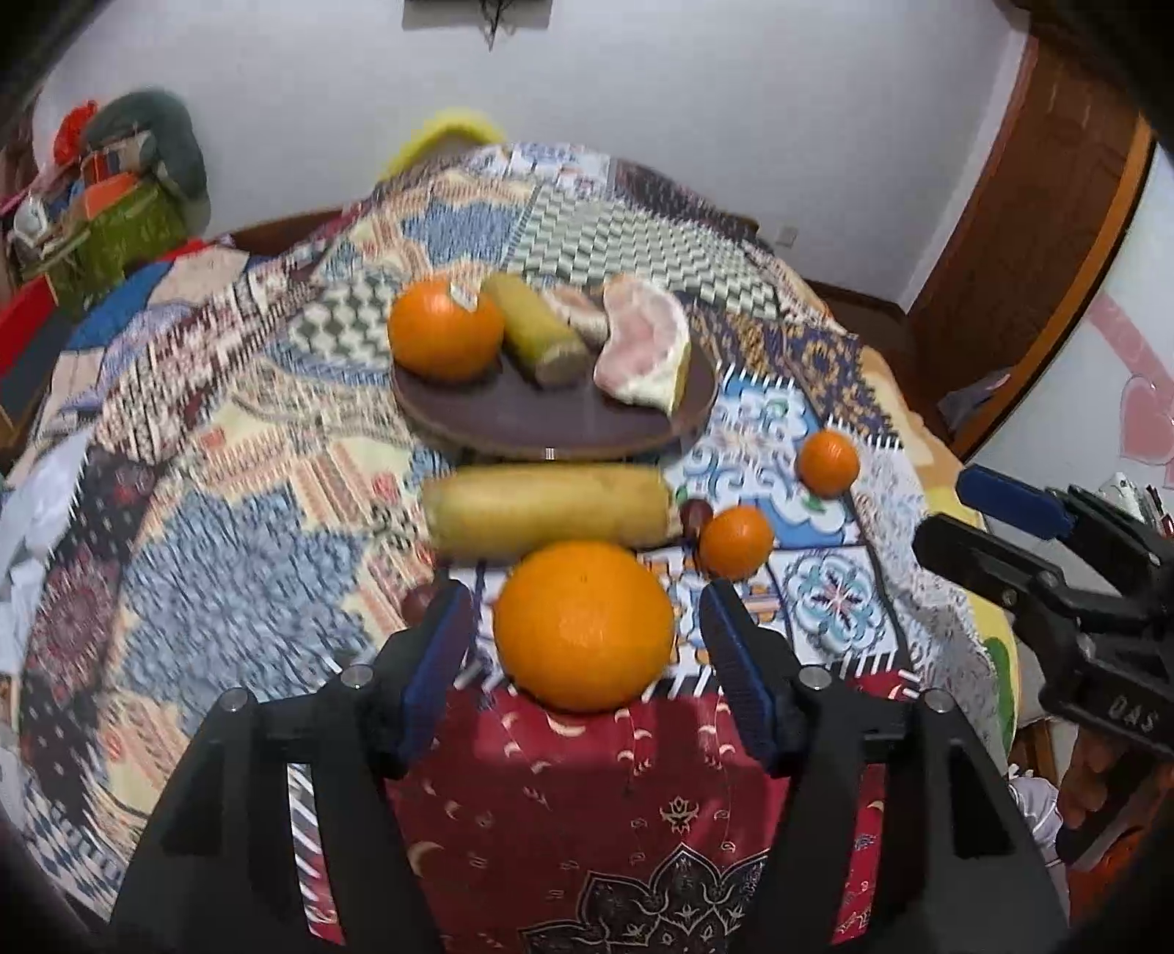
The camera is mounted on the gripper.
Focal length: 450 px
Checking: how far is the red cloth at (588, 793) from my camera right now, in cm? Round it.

about 12 centimetres

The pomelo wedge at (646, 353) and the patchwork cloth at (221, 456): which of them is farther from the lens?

the pomelo wedge

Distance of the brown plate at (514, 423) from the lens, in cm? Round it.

about 23 centimetres

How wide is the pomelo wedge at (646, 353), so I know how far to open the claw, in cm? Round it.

about 5 centimetres

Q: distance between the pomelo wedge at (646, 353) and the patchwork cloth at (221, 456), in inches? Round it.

about 9 inches

